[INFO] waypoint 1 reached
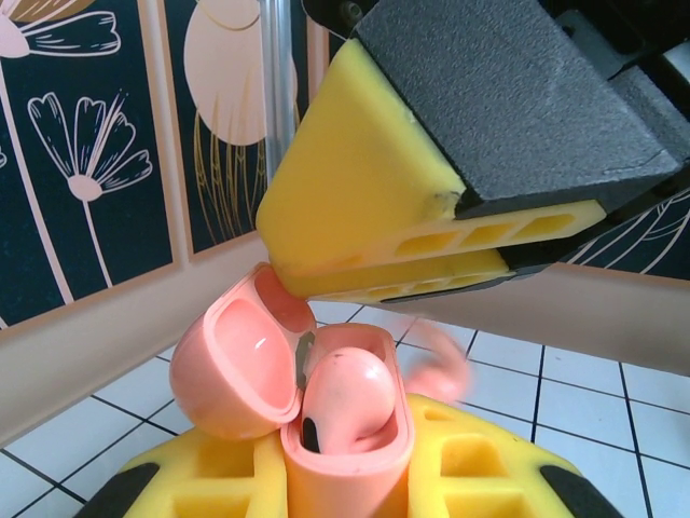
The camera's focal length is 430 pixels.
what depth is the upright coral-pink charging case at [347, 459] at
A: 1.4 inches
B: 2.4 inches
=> B
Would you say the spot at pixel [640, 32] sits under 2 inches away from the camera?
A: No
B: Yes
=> A
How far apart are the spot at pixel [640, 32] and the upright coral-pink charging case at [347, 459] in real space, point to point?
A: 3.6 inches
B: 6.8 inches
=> A
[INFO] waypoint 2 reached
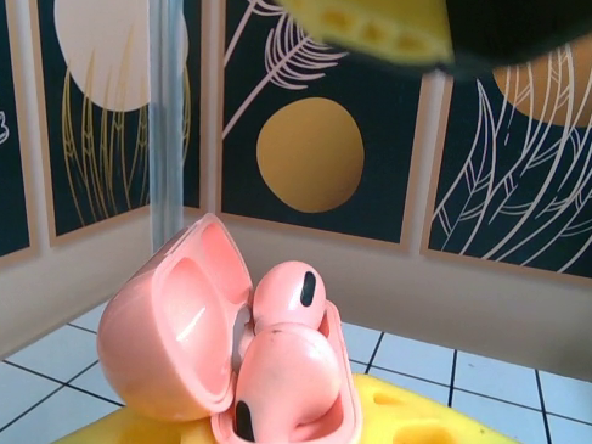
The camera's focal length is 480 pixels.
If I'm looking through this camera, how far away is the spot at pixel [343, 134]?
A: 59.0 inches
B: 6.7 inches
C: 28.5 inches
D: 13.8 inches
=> C
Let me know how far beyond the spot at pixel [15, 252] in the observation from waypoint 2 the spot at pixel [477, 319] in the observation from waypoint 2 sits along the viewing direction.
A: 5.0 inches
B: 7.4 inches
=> A
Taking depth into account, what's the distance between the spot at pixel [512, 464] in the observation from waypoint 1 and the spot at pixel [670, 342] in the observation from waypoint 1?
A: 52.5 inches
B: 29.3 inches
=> B
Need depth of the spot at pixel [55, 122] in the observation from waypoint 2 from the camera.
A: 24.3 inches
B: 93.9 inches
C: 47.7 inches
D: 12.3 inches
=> A
